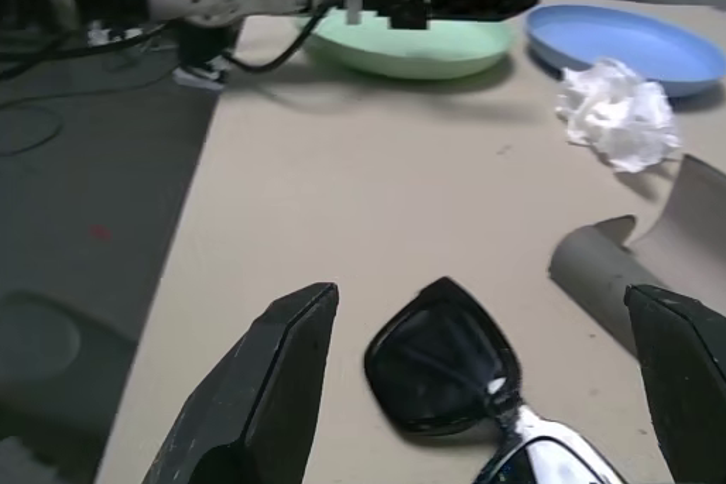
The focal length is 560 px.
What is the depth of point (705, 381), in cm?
9.1
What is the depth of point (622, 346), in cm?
25.1
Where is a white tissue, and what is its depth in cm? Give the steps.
Pixel: (616, 113)
Edge pixels: (568, 133), (664, 95)
Size in pixels = √((664 - 568)² + (133 - 95)²) = 103 px
True size ≈ 6.7 cm
Depth = focal length · true size / size in pixels = 560 · 6.7 / 103 = 36.4 cm
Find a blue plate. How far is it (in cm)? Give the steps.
Pixel: (568, 35)
Edge pixels: (527, 23), (724, 73)
Size in pixels = √((724 - 527)² + (73 - 23)²) = 203 px
True size ≈ 18.5 cm
Depth = focal length · true size / size in pixels = 560 · 18.5 / 203 = 51.0 cm
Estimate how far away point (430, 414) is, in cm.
19.5
